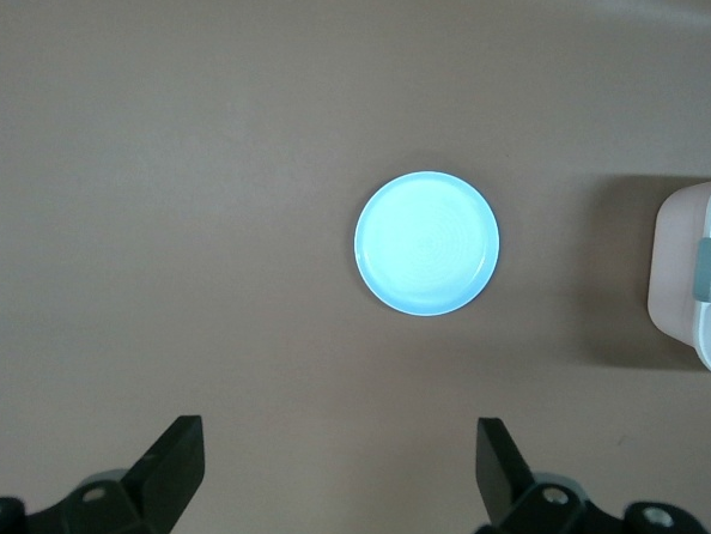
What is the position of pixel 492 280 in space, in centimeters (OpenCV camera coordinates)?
(18.4, 1.8, 61.6)

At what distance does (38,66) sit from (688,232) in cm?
82.6

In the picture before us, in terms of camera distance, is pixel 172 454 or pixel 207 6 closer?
pixel 172 454

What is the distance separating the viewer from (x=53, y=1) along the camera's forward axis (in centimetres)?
60.8

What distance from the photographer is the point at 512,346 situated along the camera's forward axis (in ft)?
2.043

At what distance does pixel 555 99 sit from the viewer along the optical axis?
0.592 metres

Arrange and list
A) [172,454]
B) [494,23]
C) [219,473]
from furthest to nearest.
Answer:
1. [219,473]
2. [494,23]
3. [172,454]

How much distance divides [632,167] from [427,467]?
1.610ft

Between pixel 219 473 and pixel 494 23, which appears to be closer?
pixel 494 23

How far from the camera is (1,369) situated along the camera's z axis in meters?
0.656

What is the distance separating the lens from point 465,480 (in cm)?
64.3

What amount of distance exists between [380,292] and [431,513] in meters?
0.326

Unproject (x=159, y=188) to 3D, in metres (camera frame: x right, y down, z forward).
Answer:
(-0.261, -0.105, 0.624)

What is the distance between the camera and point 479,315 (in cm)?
62.1

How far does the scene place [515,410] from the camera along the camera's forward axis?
63.0 centimetres

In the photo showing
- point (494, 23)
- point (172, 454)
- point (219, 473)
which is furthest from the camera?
point (219, 473)

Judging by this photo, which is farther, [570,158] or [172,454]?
[570,158]

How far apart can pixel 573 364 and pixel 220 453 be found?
0.505 meters

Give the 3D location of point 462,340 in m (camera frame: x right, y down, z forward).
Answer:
(0.145, 0.100, 0.625)

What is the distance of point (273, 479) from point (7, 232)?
1.631 ft

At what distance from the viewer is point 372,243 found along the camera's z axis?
61.3 centimetres

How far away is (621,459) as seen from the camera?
24.82 inches

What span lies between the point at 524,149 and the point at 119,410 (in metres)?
0.659
